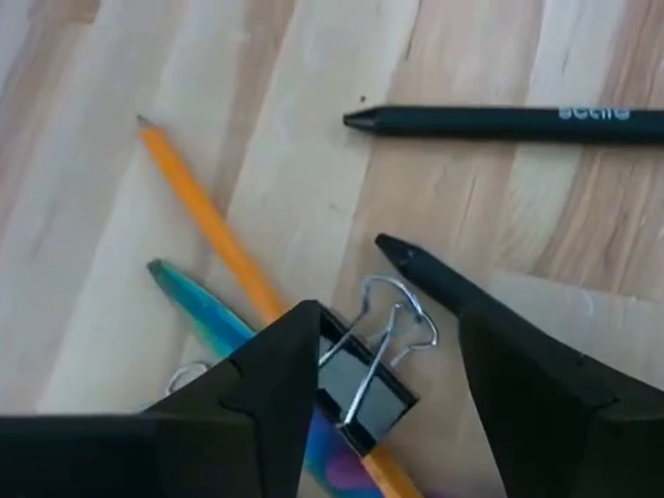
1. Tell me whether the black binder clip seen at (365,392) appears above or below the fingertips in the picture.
In the picture, the black binder clip seen at (365,392) is below the fingertips.
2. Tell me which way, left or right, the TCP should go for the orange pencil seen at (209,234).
The answer is left.
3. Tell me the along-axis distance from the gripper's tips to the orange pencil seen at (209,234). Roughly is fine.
It's 5 cm.
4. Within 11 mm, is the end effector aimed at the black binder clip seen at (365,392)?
Nope.
